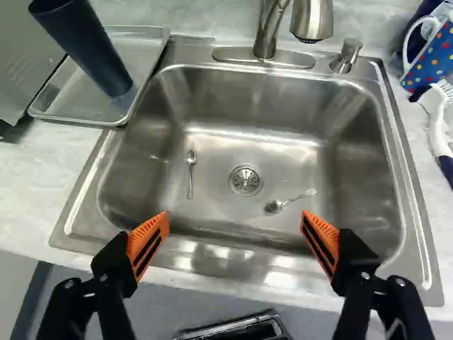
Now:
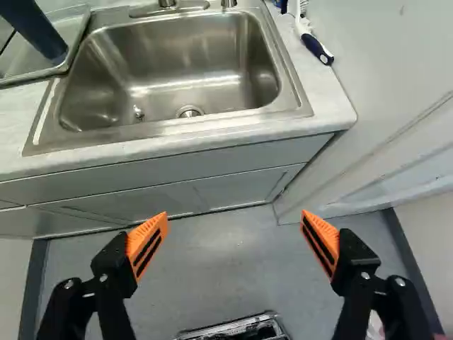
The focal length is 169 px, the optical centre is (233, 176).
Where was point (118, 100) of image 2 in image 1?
[173, 148]
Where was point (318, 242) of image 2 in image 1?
on the gripper
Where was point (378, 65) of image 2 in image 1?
out of view
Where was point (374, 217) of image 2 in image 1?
hidden
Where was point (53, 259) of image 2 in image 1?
hidden
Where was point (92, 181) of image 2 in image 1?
hidden
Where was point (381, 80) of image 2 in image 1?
out of view
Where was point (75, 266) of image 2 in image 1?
hidden
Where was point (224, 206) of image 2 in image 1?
hidden
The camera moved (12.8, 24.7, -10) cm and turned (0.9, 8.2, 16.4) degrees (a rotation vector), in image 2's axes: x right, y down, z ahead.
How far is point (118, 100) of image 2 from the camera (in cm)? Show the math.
Same point in image 1: (173, 148)
Lens distortion: small
Without the rotation = (173, 148) rotated by (-0.9, -8.2, -16.4) degrees = (139, 172)
Shift in y = 172 - 100 = 72 px
Pixels from centre = 172 - 176 = -4 px
Depth = (focal length * move down - pixels from centre * move ahead) / shift = (169 * 24.7 - (-4) * (-10)) / 72 = (4174.3 - 40) / 72 = 4134.3 / 72 = 57.4 cm
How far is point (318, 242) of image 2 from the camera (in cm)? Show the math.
Same point in image 1: it moves with the camera, so can't triangulate
Estimated depth ~ 14.3 cm
